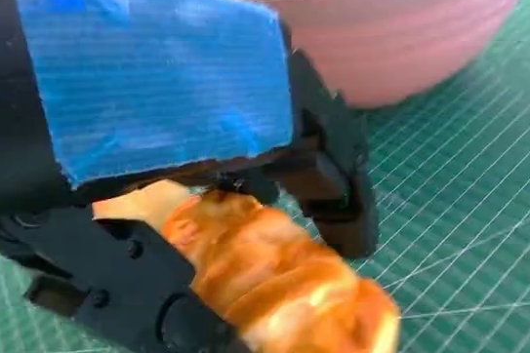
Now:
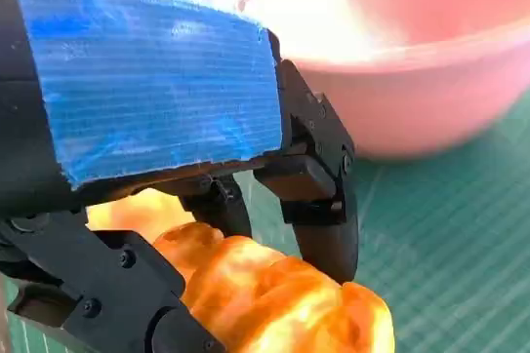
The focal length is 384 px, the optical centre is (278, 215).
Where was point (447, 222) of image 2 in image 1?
[438, 166]
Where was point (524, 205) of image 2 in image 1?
[516, 140]
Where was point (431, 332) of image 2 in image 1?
[435, 279]
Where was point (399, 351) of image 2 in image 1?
[403, 302]
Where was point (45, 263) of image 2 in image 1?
on the gripper
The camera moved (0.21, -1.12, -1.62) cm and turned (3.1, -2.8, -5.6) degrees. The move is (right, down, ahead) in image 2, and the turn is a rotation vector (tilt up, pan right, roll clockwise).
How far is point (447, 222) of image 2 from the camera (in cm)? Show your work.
In image 1: (438, 166)
Lens distortion: small
Corrected for the turn = (438, 166) rotated by (-3.1, 2.8, 5.6) degrees = (463, 203)
Shift in y = 203 - 222 = -19 px
Pixels from centre = 203 - 215 = -12 px
Depth = (focal length × move down - pixels from centre × move ahead) / shift = (384 × (-1.12) - (-12) × (-1.62)) / (-19) = (-430.08 - 19.44) / (-19) = -449.52 / (-19) = 23.7 cm
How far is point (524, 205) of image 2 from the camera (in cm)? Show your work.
In image 1: (516, 140)
Lens distortion: small
Corrected for the turn = (516, 140) rotated by (-3.1, 2.8, 5.6) degrees = (546, 184)
Shift in x = 546 - 524 = 22 px
Pixels from centre = 546 - 278 = 268 px
Depth = (focal length × move right - pixels from centre × move ahead) / shift = (384 × 0.21 - 268 × (-1.62)) / 22 = (80.64 - (-434.16)) / 22 = 514.8 / 22 = 23.4 cm
